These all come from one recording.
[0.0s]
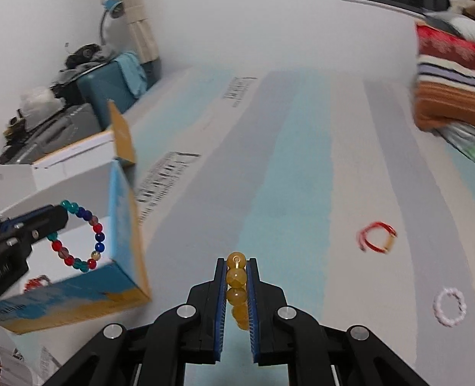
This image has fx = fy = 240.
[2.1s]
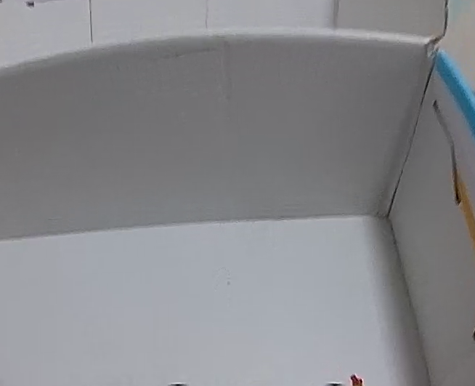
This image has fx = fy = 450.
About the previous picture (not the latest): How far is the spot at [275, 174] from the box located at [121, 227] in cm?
33
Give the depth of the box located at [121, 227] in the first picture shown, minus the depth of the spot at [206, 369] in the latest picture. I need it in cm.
10
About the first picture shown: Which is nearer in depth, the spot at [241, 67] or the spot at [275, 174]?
spot at [275, 174]
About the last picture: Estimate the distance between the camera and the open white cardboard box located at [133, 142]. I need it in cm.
22
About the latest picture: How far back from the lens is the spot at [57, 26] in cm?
39
